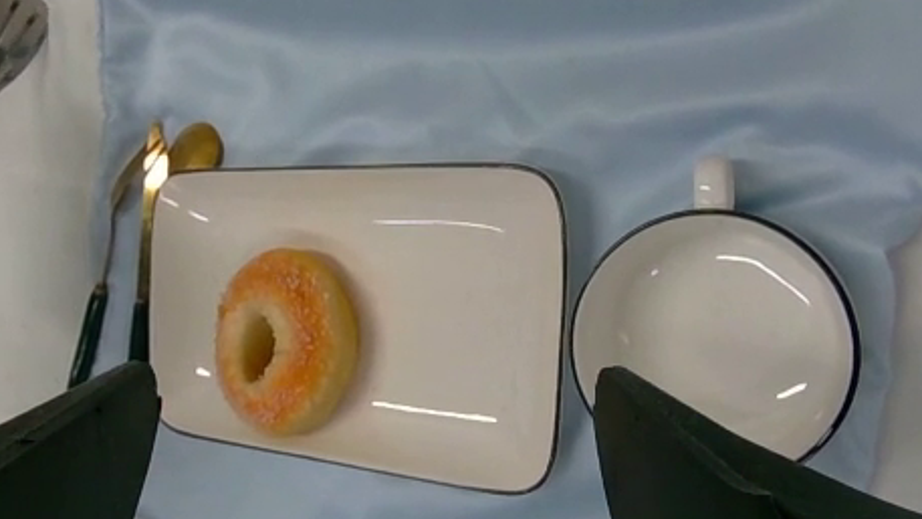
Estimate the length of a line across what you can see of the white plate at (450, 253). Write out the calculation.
Actual size ≈ 15.3 cm
Edges: (358, 168), (358, 465)
Size in the image = 465 - 168 = 297 px
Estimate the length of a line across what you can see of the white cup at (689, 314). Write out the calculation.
Actual size ≈ 10.4 cm
Edges: (619, 243), (818, 447)
Size in the image = sqrt((818 - 619)^2 + (447 - 243)^2) = 285 px
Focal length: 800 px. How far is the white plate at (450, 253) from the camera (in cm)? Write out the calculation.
Depth = focal length * actual size / size in the image = 800 * 15.3 / 297 = 41.2 cm
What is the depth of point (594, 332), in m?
0.333
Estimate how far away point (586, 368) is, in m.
0.331
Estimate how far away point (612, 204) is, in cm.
36.0
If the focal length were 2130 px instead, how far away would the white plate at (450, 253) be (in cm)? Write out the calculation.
Depth = focal length * actual size / size in the image = 2130 * 15.3 / 297 = 109.7 cm
